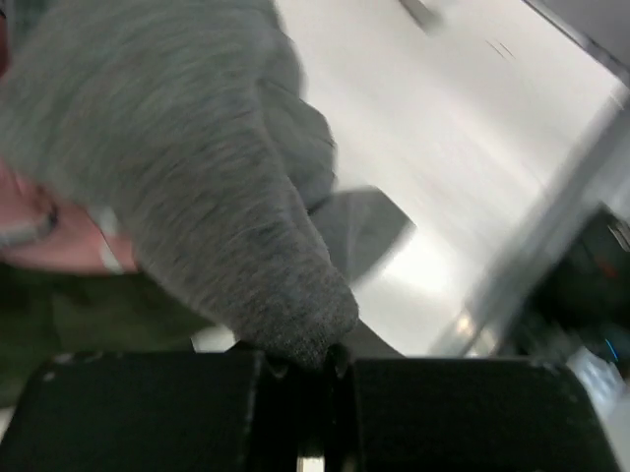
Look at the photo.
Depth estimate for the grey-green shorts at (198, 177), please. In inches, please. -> The grey-green shorts at (198, 177) sits about 5 in away.
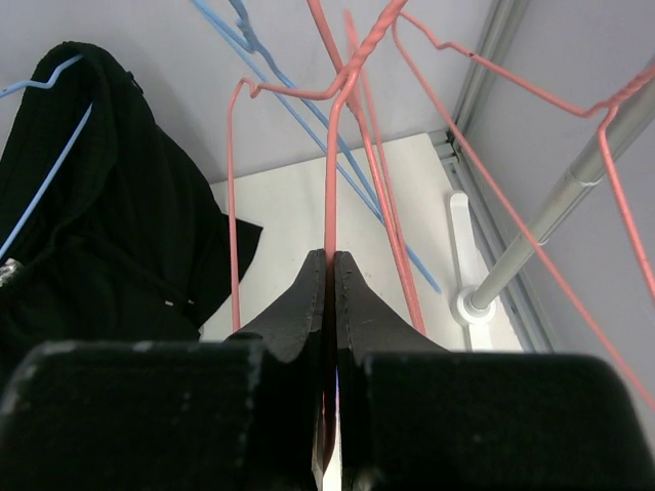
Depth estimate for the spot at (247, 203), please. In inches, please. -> The spot at (247, 203) sits about 28 in away.
